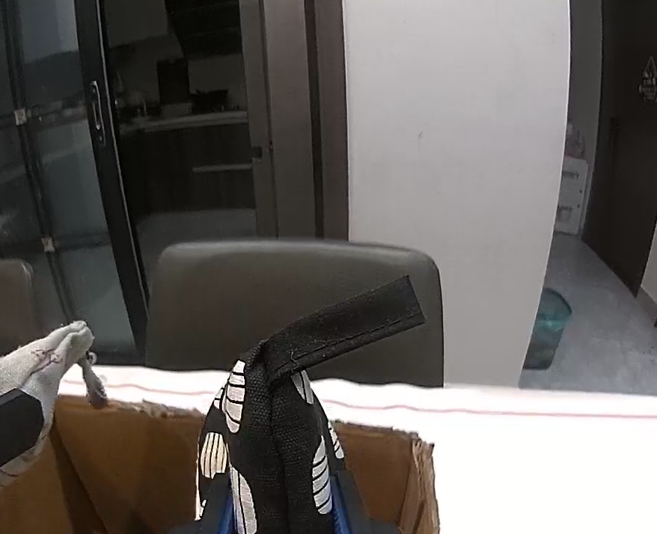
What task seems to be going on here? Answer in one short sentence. Fabric items seem to be being moved into or out of an open box on a table.
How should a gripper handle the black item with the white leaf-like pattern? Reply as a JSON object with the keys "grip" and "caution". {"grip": "pinch the fabric firmly between the fingers", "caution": "lift it clear of the box edge so the loose strap doesn't snag"}
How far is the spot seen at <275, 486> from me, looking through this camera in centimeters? 8.7 cm.
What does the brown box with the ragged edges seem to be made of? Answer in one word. Cardboard
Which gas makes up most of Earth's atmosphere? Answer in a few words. Nitrogen, at about 78%
